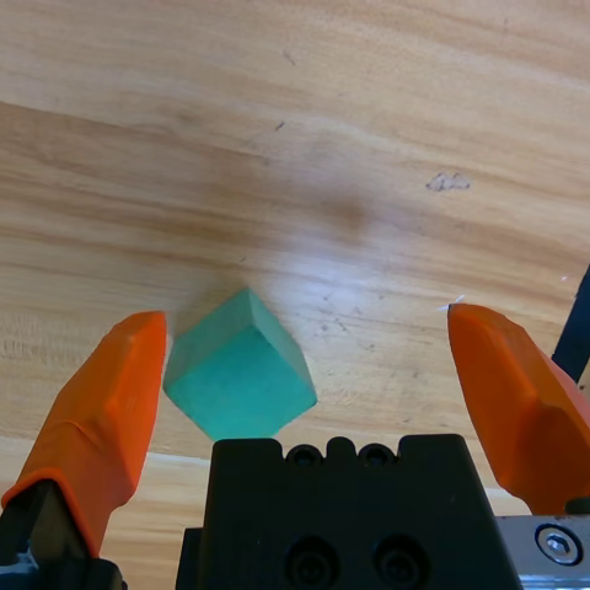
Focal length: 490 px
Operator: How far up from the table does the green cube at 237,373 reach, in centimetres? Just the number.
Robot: 4.1
